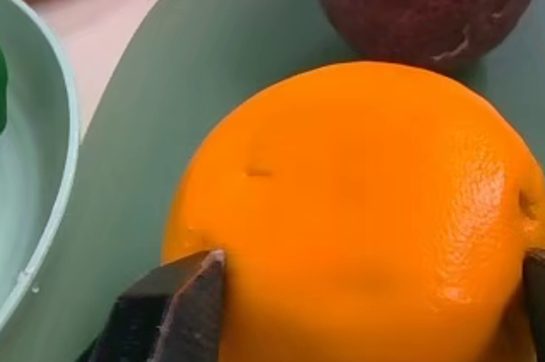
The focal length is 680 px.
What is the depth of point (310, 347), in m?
0.096
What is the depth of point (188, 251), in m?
0.108
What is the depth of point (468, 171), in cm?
10.2
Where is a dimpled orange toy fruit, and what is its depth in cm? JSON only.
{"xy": [363, 255], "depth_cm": 9.6}
